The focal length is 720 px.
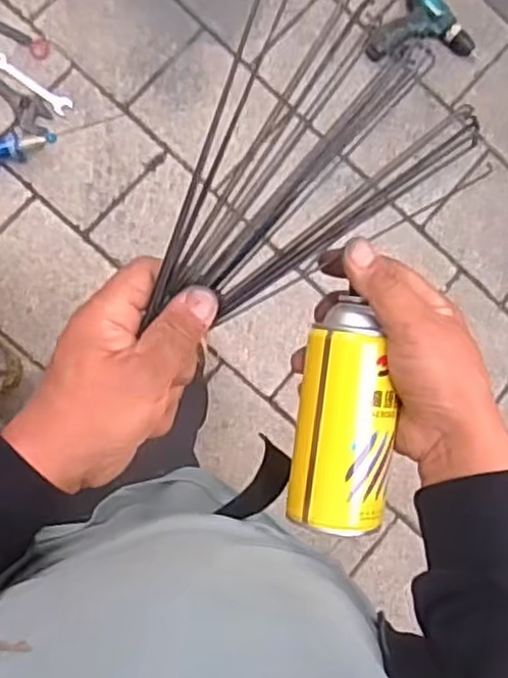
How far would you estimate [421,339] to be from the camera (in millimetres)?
417

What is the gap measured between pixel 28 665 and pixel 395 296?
27.3 centimetres

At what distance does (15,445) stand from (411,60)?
140.0 centimetres

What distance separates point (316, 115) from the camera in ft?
5.12

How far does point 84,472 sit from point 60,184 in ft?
3.89

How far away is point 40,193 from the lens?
1.50 meters

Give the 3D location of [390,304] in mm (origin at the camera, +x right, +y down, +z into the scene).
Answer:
(82, -19, 423)

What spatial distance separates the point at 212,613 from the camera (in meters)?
0.31

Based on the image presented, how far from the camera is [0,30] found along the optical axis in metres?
1.52

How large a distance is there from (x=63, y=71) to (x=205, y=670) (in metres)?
1.46

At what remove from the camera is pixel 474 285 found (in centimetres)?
154.2

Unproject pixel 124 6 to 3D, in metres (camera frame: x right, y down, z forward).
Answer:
(-0.251, -0.666, 1.550)

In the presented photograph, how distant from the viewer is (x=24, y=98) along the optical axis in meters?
1.51

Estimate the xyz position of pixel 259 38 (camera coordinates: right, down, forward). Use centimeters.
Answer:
(2.0, -60.8, 152.8)

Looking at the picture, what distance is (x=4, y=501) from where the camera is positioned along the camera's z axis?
405 mm

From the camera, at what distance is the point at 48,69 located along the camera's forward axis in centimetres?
152.5
